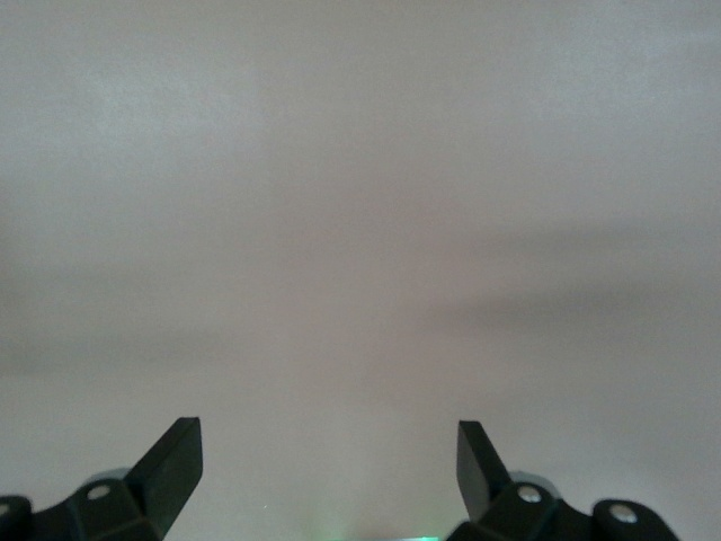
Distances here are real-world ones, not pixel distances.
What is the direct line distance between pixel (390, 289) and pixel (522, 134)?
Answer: around 229 mm
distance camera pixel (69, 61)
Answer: around 464 mm
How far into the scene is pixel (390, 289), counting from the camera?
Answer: around 526 mm
